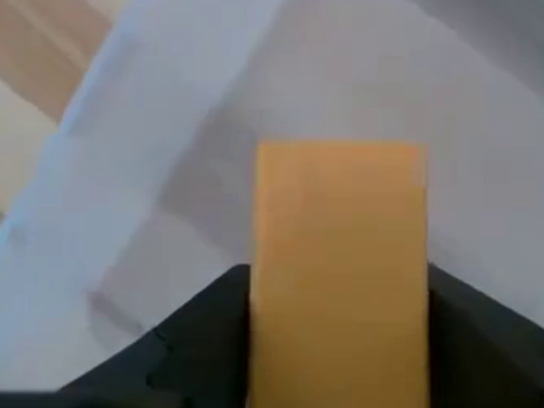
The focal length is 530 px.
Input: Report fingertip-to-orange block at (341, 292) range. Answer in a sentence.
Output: It measures 2.4 cm.
